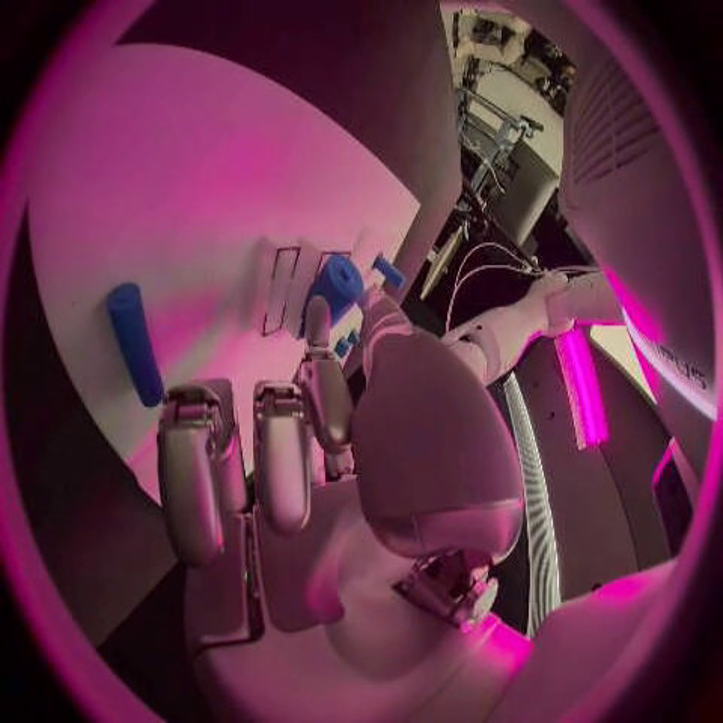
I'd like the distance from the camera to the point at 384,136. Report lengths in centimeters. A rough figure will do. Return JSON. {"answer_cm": 13}
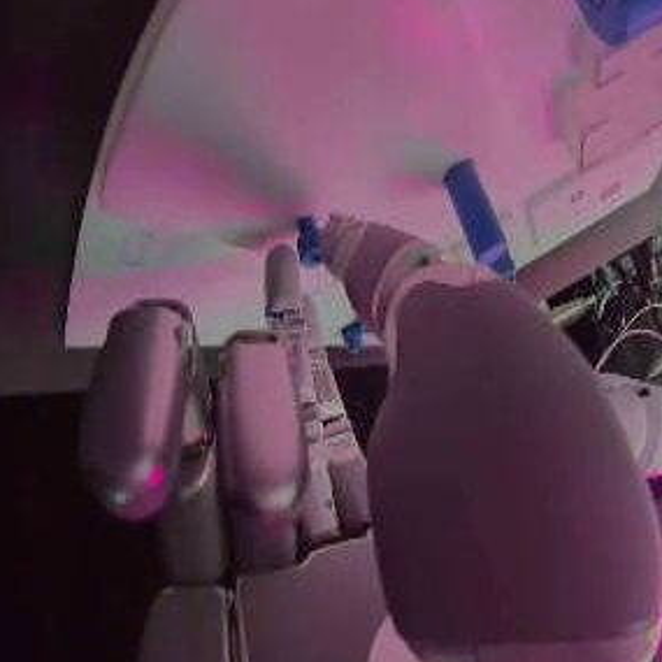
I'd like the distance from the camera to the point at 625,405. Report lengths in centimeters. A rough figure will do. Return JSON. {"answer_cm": 25}
